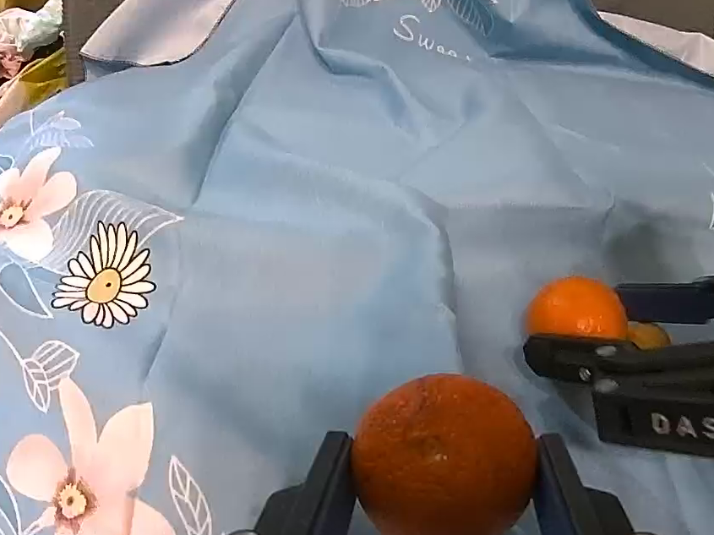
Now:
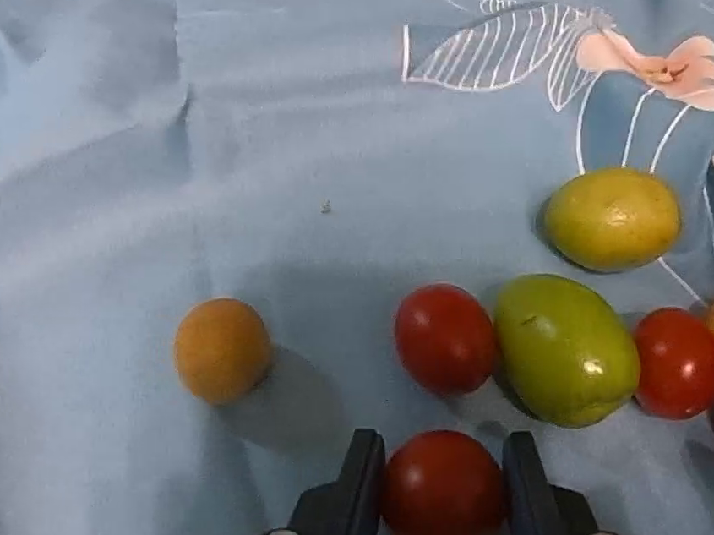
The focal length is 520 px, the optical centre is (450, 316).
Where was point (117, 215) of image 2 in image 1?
[556, 256]
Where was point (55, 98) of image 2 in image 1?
[511, 161]
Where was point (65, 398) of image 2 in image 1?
hidden
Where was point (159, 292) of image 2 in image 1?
hidden
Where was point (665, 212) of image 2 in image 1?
out of view
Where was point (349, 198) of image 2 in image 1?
hidden
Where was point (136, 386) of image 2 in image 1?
hidden
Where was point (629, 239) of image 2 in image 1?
out of view
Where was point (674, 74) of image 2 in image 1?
out of view
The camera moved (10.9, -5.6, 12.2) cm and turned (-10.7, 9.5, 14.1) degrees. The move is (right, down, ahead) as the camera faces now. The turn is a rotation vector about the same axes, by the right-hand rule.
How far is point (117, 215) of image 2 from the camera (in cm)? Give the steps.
In image 1: (556, 256)
Lens distortion: too large to triangulate
Depth by eye ≈ 14.6 cm
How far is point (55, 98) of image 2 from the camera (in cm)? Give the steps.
In image 1: (511, 161)
Lens distortion: too large to triangulate
Depth by eye ≈ 13.9 cm
